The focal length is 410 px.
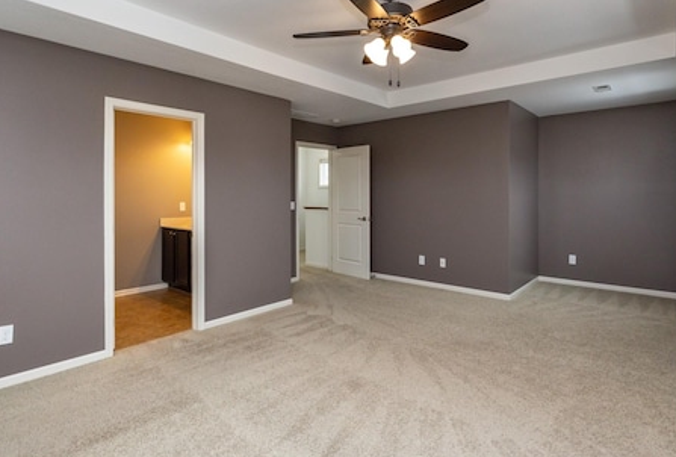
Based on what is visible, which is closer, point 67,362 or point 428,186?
point 67,362

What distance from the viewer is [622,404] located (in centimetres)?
264

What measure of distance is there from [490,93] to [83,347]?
181 inches

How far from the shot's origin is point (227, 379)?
117 inches

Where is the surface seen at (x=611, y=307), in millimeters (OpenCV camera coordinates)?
(3122, 898, 4787)

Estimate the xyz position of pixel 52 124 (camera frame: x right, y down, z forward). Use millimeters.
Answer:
(-2094, -762, 2980)

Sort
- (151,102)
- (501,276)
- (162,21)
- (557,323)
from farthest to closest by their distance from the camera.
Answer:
(501,276), (557,323), (151,102), (162,21)

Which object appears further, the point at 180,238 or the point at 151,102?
the point at 180,238

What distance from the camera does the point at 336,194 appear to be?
6.80 meters

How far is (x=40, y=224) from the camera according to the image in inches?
116

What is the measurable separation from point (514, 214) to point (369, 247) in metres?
2.17

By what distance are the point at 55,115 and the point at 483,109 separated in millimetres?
4512

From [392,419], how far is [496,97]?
3824 mm

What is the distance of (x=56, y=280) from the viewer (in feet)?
10.0

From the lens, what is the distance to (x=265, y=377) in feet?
9.82

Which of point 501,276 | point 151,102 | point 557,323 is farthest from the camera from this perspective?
point 501,276

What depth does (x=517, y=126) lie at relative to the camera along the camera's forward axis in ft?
17.2

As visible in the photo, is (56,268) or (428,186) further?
(428,186)

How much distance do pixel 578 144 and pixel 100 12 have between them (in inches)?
227

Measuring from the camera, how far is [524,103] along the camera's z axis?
5116 mm

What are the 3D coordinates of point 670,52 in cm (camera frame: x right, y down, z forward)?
(275, -146, 341)

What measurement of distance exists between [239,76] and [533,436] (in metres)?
3.60

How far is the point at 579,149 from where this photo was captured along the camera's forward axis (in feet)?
18.7
